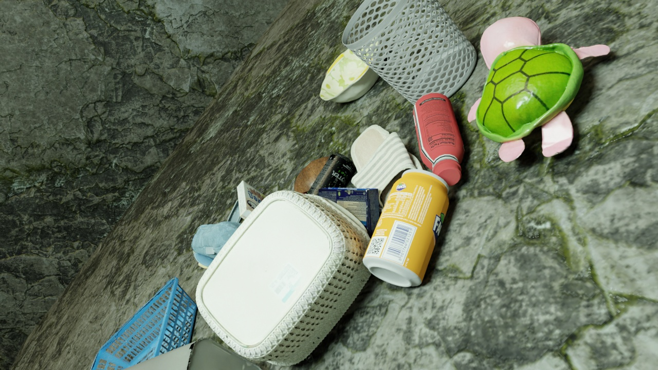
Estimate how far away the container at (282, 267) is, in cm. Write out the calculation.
Edges: (343, 208), (231, 349)
Actual size ≈ 25.0 cm
Size in the image = √((343 − 231)² + (349 − 208)²) = 180 px
Focal length ≈ 470 px
Depth = focal length × actual size / size in the image = 470 × 25.0 / 180 = 65.3 cm
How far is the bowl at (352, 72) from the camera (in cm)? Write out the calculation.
Edges: (359, 57), (322, 99)
Actual size ≈ 13.1 cm
Size in the image = √((359 − 322)² + (99 − 57)²) = 56 px
Depth = focal length × actual size / size in the image = 470 × 13.1 / 56 = 109.9 cm
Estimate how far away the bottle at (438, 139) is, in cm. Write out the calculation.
Edges: (432, 92), (449, 185)
Actual size ≈ 13.9 cm
Size in the image = √((449 − 432)² + (185 − 92)²) = 95 px
Depth = focal length × actual size / size in the image = 470 × 13.9 / 95 = 68.8 cm
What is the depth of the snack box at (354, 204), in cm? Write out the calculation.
Edges: (318, 189), (373, 231)
Actual size ≈ 11.3 cm
Size in the image = √((373 − 318)² + (231 − 189)²) = 69 px
Depth = focal length × actual size / size in the image = 470 × 11.3 / 69 = 77.0 cm
